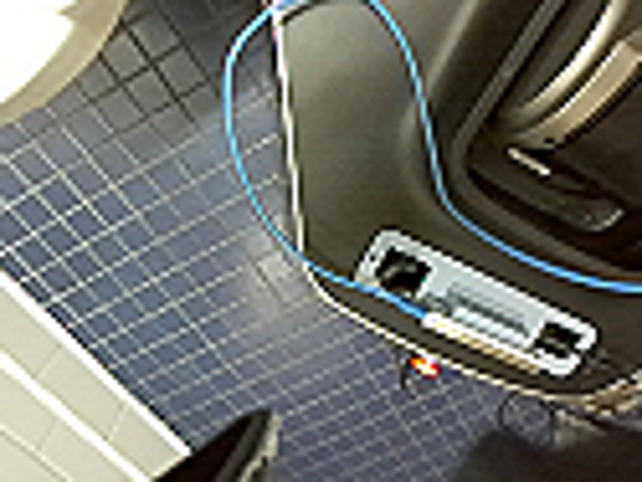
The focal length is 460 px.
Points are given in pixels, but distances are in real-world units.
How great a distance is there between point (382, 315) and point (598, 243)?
19.7 cm

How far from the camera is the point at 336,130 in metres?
0.33

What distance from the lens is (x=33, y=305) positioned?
0.75 meters

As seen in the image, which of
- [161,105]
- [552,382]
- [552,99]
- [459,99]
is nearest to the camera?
[552,99]

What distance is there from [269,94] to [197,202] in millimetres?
191

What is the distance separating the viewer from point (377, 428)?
2.872 ft

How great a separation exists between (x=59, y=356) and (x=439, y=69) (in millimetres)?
726

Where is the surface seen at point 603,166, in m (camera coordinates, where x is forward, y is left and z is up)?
(0.273, -0.172, 0.046)

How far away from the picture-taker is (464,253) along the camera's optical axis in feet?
1.19

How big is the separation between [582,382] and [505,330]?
0.12m

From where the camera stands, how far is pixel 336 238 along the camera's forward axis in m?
0.35

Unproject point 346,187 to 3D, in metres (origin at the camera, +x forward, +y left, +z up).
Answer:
(0.342, -0.019, 0.040)

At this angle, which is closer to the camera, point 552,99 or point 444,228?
point 552,99

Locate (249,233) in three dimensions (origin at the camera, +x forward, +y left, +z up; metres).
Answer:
(0.710, 0.110, 0.012)

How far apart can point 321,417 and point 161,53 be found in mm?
669

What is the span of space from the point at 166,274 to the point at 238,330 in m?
0.15

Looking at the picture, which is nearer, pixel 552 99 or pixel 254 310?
pixel 552 99

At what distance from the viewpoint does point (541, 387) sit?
401mm

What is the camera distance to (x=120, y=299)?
756 mm

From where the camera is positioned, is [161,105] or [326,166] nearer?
[326,166]

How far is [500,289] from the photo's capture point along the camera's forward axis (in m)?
0.37

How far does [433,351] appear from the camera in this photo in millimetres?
380

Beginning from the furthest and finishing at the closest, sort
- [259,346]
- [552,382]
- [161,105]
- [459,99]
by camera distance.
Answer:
1. [259,346]
2. [161,105]
3. [552,382]
4. [459,99]
